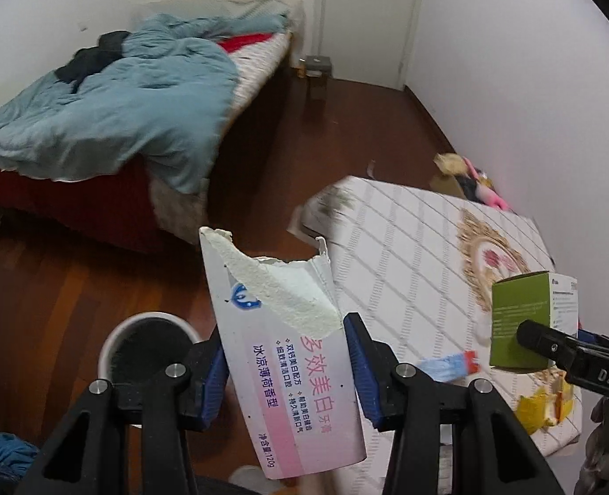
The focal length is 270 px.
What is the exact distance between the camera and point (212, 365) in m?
0.079

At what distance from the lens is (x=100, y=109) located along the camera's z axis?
0.474m

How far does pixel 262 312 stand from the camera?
0.317 feet

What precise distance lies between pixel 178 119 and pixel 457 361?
0.679 m

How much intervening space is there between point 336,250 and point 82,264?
1022 mm

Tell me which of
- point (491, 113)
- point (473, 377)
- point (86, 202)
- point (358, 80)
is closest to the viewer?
point (473, 377)

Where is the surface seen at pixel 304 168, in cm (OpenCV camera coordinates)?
(0.4, -37.4, 125.5)

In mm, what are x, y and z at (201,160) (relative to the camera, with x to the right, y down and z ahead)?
(-231, -196, 557)

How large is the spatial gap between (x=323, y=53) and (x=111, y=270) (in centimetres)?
240.5

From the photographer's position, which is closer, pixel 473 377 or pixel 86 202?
pixel 473 377

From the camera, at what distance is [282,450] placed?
8.3cm

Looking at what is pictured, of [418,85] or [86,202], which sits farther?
[418,85]

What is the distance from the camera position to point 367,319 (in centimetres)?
36.6

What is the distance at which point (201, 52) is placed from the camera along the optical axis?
2.815ft

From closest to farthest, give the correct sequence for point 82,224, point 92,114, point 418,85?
point 92,114 → point 82,224 → point 418,85

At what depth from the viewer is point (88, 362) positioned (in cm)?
61.5

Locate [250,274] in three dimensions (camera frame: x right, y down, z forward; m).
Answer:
(-0.020, 0.010, 0.100)

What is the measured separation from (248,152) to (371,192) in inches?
37.64

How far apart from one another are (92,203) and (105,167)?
0.677ft

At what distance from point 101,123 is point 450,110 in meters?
1.849

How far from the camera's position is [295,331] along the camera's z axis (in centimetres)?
9.7

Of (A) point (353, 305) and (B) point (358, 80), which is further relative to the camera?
(B) point (358, 80)

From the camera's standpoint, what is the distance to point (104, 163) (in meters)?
0.520
